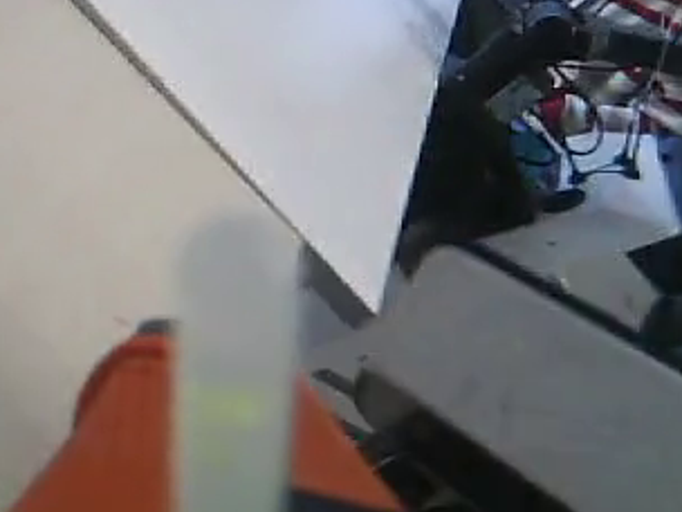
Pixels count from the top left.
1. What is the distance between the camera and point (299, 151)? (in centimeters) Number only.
94.7
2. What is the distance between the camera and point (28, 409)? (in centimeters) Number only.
53.4
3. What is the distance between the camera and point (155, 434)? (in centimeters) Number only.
9.2
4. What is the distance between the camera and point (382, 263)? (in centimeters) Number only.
93.4
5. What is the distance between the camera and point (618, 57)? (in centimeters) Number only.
149.0
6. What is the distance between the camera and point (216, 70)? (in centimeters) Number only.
91.4
